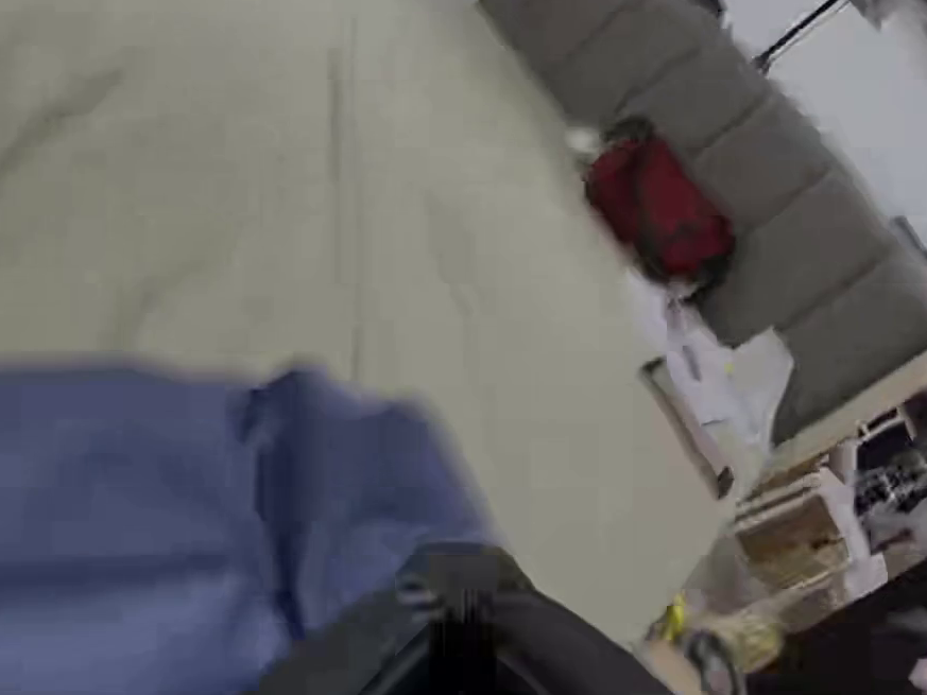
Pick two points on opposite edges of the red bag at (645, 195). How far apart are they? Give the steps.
Physical size ≈ 27.2 cm
Edges: (605, 145), (715, 282)
Size in the image = sqrt((715 - 605)^2 + (282 - 145)^2) = 176 px
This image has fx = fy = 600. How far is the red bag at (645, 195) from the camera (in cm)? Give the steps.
Distance from the camera = focal length * physical size / size in the image = 600 * 27.2 / 176 = 92.7 cm
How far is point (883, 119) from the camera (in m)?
4.952
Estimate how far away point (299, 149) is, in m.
0.366
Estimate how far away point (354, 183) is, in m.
0.391
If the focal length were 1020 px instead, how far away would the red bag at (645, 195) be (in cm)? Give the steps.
Distance from the camera = focal length * physical size / size in the image = 1020 * 27.2 / 176 = 157.6 cm
